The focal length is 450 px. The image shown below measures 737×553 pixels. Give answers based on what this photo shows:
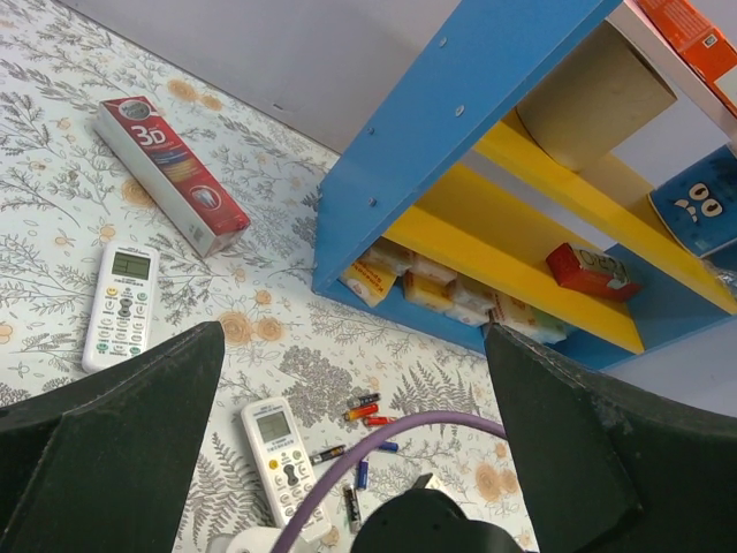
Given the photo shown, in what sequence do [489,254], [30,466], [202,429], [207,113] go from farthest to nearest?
1. [207,113]
2. [489,254]
3. [202,429]
4. [30,466]

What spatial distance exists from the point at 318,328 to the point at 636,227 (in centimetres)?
38.3

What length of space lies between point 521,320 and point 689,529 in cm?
63.6

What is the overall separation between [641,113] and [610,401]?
0.445 meters

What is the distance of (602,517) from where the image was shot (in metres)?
0.080

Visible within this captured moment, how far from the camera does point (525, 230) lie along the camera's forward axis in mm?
653

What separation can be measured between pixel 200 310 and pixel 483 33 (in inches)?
14.75

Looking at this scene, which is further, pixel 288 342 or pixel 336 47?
pixel 336 47

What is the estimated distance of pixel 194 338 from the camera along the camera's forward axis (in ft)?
0.416

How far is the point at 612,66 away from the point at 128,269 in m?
0.477

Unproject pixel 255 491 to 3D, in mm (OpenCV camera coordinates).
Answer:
(-93, 187, 399)

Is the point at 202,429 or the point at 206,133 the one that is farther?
the point at 206,133

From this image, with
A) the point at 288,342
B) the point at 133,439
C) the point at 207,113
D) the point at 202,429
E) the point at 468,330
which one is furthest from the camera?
the point at 468,330

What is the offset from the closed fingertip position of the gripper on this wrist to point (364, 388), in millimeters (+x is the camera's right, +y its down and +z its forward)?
(7, 108, 377)

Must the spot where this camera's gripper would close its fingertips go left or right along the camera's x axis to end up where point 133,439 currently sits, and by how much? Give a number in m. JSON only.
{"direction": "left", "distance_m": 0.045}

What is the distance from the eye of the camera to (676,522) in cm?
6.4

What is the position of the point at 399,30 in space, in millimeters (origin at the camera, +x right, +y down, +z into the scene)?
(55, -346, 620)

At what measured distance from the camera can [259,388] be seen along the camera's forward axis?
452 millimetres

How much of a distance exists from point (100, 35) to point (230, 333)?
1.436 feet

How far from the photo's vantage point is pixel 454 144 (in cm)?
38.8

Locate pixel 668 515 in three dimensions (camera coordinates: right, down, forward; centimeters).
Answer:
(4.5, 3.4, 6.5)

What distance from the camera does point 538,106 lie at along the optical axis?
452mm

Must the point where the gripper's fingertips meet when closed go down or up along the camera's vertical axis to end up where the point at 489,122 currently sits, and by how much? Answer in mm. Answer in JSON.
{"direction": "up", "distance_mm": 146}

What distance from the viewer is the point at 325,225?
23.14 inches

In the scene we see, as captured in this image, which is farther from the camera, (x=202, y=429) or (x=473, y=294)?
(x=473, y=294)

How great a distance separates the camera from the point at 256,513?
0.391 metres

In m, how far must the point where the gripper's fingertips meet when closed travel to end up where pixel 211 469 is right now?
0.307
